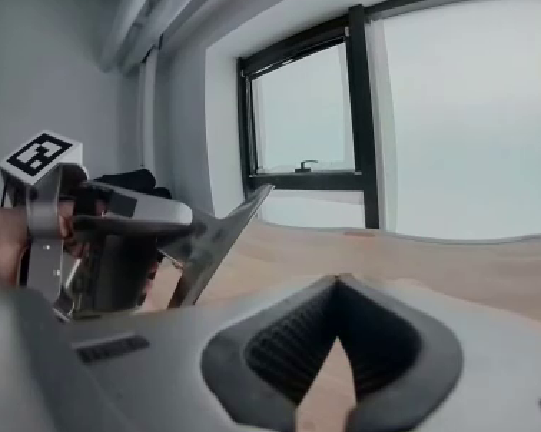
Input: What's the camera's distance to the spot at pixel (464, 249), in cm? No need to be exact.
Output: 45cm
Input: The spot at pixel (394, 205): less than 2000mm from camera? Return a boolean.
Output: true
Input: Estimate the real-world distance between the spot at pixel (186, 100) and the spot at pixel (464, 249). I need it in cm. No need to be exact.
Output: 174cm
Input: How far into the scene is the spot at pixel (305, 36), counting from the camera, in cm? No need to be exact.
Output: 96cm
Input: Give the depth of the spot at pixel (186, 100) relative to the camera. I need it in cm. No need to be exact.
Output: 140cm
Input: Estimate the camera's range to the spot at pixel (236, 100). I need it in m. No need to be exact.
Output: 1.40m
